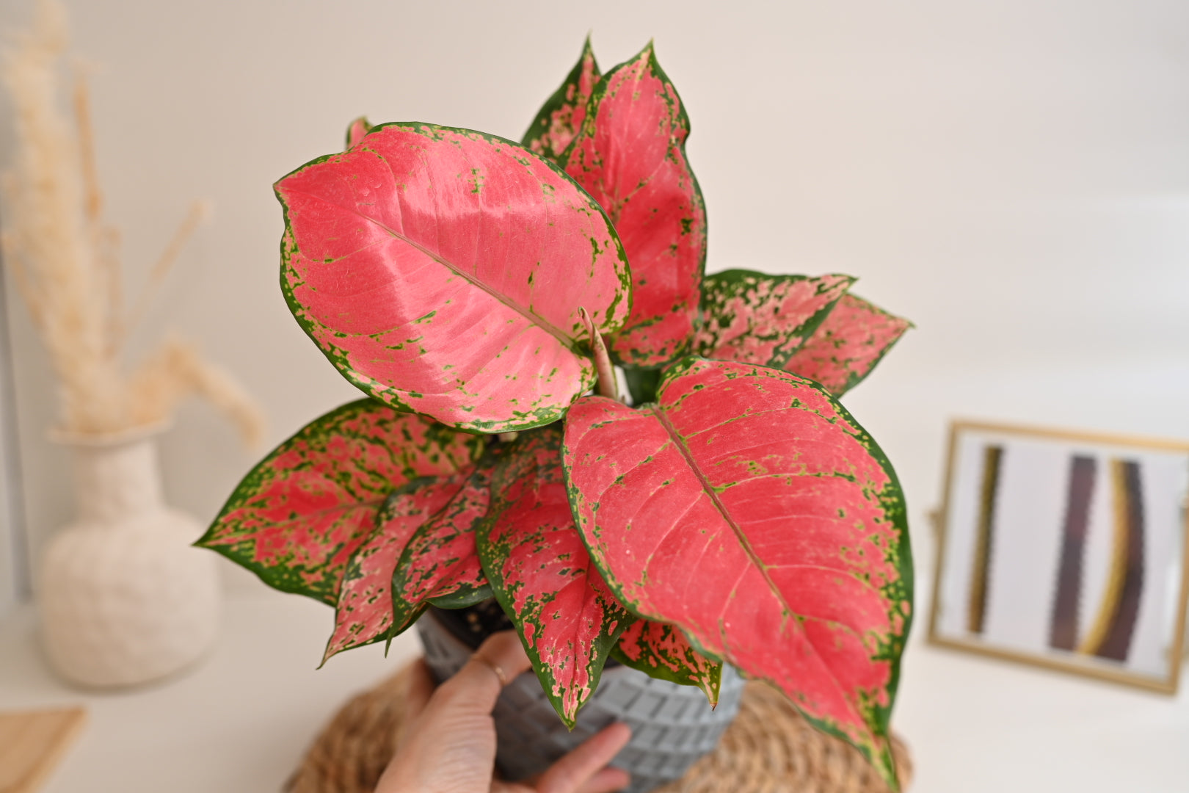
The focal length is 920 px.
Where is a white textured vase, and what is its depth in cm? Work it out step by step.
Pixel: (125, 573)
Endpoints: (118, 437), (130, 685)
Size in pixels = √((130 − 118)² + (685 − 437)²) = 248 px
Real size ≈ 18.9 cm
Depth = focal length × real size ÷ size in pixels = 920 × 18.9 ÷ 248 = 70.1 cm
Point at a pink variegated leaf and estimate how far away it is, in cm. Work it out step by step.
Pixel: (452, 274)
Endpoints: (276, 188), (613, 333)
Size in pixels = √((613 − 276)² + (333 − 188)²) = 367 px
Real size ≈ 12.3 cm
Depth = focal length × real size ÷ size in pixels = 920 × 12.3 ÷ 367 = 30.8 cm
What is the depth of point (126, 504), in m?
0.71
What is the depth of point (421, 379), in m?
0.30
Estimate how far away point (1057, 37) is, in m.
0.67
